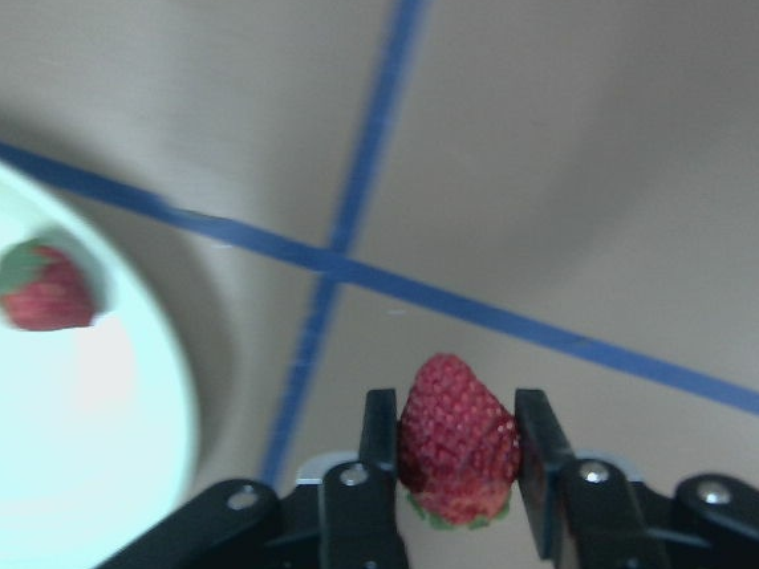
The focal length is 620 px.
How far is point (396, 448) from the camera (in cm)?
13.3
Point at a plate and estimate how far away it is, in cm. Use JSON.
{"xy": [88, 417], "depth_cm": 24.5}
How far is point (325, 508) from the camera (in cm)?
10.2
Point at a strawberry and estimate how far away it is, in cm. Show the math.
Pixel: (459, 441)
Opposite edges: (459, 358), (459, 524)
Size in the image = 524 - 358 = 166 px
Physical size ~ 3.8 cm
Depth = focal length * physical size / size in the image = 620 * 3.8 / 166 = 14.2 cm
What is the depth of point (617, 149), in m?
0.215
